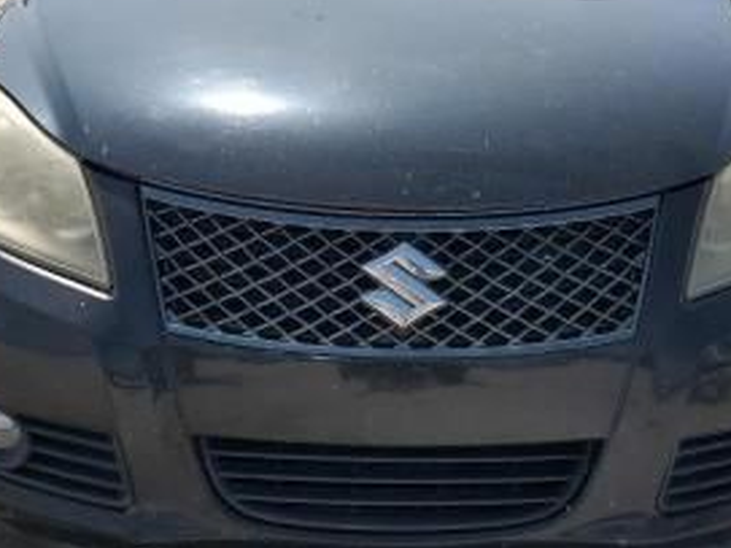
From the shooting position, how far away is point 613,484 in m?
2.45

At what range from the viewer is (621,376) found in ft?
7.85

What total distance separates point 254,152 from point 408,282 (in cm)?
33

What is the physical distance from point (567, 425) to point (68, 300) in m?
0.81

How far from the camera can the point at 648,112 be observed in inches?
104

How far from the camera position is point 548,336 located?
2.38m

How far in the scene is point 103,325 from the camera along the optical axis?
240 centimetres

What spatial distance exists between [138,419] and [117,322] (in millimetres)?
156

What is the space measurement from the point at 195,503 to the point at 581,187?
31.4 inches

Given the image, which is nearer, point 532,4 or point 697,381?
point 697,381

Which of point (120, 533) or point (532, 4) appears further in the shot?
point (532, 4)

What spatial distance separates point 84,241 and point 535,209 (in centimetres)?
72

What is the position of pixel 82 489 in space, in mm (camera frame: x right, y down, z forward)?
(-462, 352, 2513)

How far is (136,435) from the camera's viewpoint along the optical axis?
95.1 inches

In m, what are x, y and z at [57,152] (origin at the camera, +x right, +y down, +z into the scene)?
(-0.51, -0.20, 2.53)

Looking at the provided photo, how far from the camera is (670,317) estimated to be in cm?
241

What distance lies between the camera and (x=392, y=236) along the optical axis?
2374 mm

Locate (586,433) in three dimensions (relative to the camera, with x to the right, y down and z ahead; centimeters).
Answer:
(35, 25, 240)

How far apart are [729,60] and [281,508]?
1.22 meters

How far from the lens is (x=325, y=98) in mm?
2574
